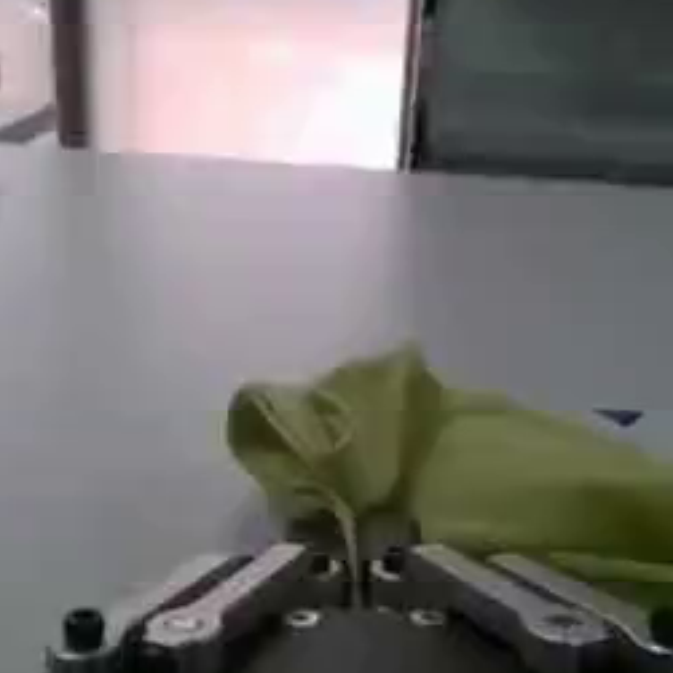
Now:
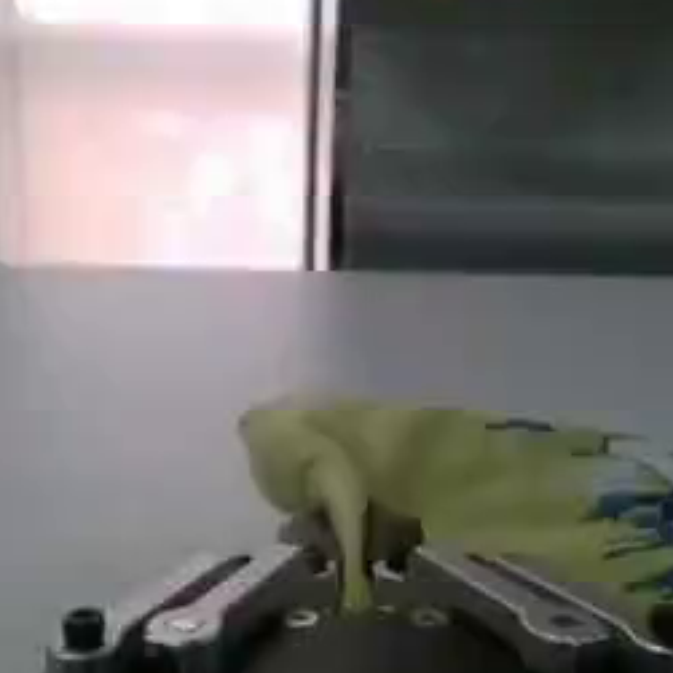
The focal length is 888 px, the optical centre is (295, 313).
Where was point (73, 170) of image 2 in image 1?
[179, 86]
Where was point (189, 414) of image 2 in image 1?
[215, 271]
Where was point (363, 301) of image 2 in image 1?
[408, 193]
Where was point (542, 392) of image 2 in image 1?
[557, 275]
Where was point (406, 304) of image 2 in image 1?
[450, 198]
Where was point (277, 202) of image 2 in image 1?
[376, 124]
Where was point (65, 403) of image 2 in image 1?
[108, 257]
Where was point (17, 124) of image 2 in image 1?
[127, 40]
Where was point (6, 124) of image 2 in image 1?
[117, 39]
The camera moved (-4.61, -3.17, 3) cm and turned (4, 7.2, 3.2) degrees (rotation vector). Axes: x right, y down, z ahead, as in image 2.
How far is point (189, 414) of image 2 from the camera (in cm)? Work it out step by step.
In image 1: (215, 271)
Lens distortion: small
With the camera's turn undone = (215, 271) rotated by (-4, -7.2, -3.2) degrees = (100, 341)
Parallax in x = 100 - 189 = -89 px
Pixels from centre = 100 - 295 = -195 px
Depth = (focal length * move right - pixels from centre * move ahead) / parallax = (888 * (-4.61) - (-195) * 3) / (-89) = (-4093.68 - (-585)) / (-89) = -3508.68 / (-89) = 39.4 cm
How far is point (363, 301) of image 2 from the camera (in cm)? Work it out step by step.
In image 1: (408, 193)
Lens distortion: small
With the camera's turn undone = (408, 193) rotated by (-4, -7.2, -3.2) degrees = (290, 253)
Parallax in x = 290 - 363 = -73 px
Pixels from centre = 290 - 295 = -5 px
Depth = (focal length * move right - pixels from centre * move ahead) / parallax = (888 * (-4.61) - (-5) * 3) / (-73) = (-4093.68 - (-15)) / (-73) = -4078.68 / (-73) = 55.9 cm
